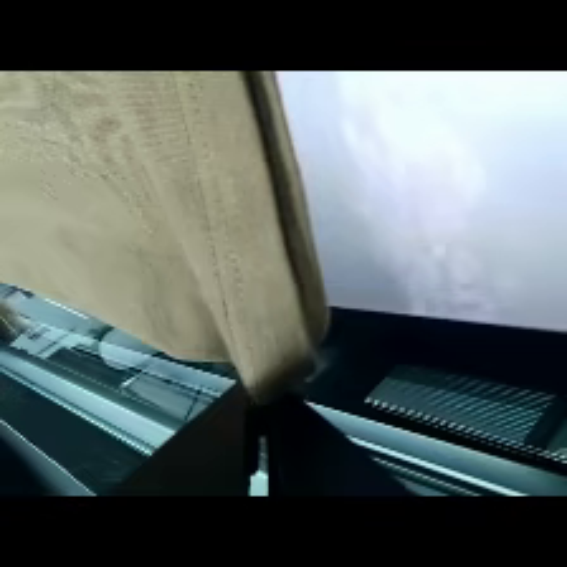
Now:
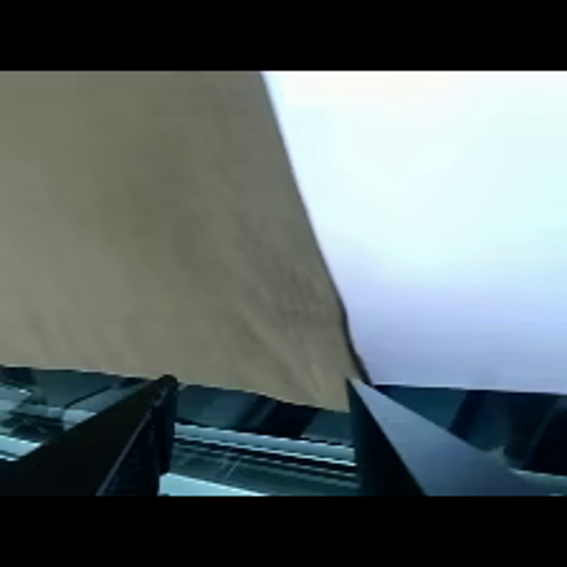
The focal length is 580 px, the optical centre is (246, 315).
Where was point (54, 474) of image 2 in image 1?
on the gripper
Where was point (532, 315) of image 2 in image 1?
out of view
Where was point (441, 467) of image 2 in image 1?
on the gripper
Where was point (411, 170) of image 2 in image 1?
out of view
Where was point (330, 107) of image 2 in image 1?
out of view
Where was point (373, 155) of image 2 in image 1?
out of view
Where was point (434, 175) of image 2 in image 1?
out of view
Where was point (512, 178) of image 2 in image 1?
out of view
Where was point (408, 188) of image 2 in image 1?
out of view
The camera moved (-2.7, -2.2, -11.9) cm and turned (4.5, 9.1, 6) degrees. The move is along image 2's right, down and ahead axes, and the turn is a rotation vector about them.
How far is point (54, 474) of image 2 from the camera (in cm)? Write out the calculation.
Same point in image 1: it moves with the camera, so can't triangulate
Depth by eye ≈ 10.4 cm
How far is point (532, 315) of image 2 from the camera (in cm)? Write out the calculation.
Same point in image 1: out of view, so can't triangulate
Depth by eye ≈ 18.9 cm
